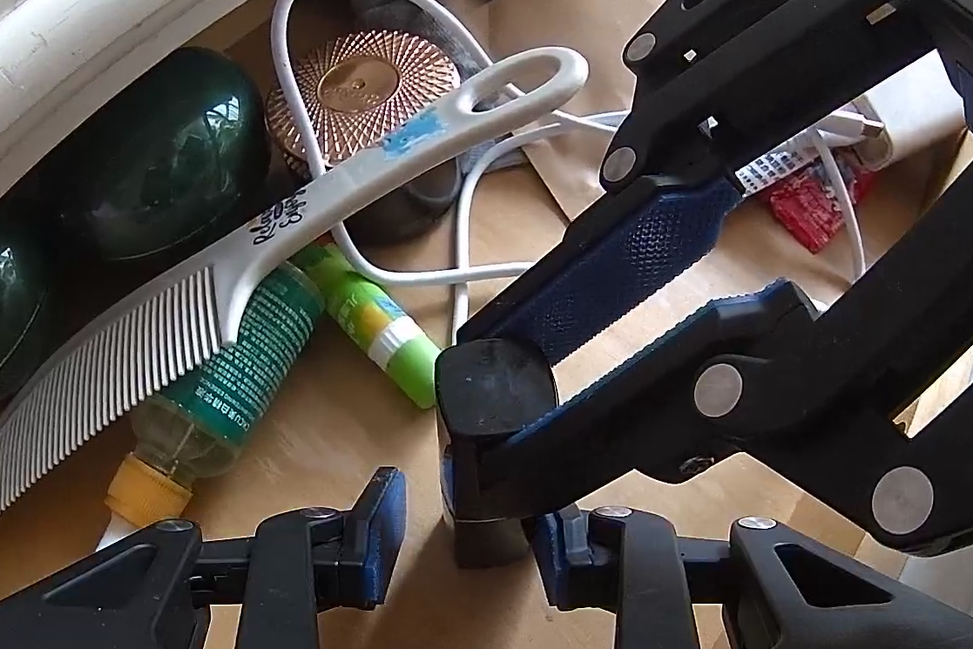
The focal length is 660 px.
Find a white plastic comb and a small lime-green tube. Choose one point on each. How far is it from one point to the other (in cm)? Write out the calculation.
White plastic comb: at (167, 327), depth ≈ 16.4 cm
Small lime-green tube: at (375, 323), depth ≈ 18.0 cm
Offset in the image plane ≈ 5.5 cm
Depth offset = 18.0 - 16.4 = 1.6 cm
Distance = √(offset in the image plane² + depth offset²) = √(5.5² + 1.6²) = 5.7 cm
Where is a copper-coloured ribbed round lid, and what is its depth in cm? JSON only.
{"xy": [366, 83], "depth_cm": 18.9}
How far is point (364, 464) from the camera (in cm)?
18.2
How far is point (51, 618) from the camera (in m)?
0.06
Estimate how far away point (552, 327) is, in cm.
12.3
